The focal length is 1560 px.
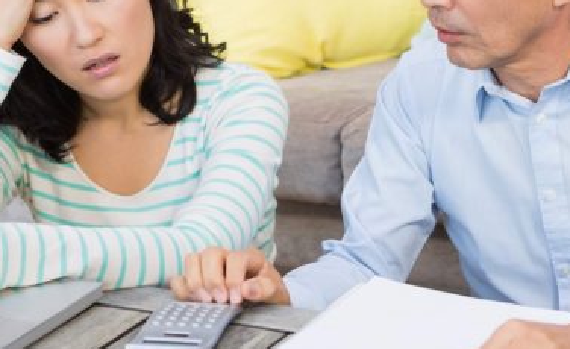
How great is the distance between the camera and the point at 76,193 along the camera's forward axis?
1.85 metres

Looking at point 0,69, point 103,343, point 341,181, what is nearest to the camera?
point 103,343

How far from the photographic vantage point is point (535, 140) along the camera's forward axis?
1.68 metres

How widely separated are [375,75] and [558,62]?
1144 millimetres

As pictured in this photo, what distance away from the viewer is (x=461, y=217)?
176 centimetres

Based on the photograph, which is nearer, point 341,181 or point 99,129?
point 99,129

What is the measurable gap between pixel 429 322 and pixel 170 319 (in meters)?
0.23

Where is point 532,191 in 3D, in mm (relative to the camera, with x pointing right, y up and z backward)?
(273, -19, -1713)

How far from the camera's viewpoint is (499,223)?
1.74m

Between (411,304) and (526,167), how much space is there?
1.29 feet

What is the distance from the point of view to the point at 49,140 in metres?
1.83

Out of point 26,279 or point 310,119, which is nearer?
point 26,279

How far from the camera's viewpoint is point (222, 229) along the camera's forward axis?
1648 millimetres

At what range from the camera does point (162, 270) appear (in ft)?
5.20

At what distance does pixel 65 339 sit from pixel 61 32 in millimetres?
418

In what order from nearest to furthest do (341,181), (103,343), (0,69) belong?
(103,343), (0,69), (341,181)

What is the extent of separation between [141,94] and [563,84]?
50 cm

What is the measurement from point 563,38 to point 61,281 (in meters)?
0.58

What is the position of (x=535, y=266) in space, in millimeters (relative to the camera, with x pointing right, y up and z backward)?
(280, -102, -1737)

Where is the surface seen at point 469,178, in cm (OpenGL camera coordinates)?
(21, 0, -173)

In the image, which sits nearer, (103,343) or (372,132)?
(103,343)

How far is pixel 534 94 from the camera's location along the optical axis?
1680mm

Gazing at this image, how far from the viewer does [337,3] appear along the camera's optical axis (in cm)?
283
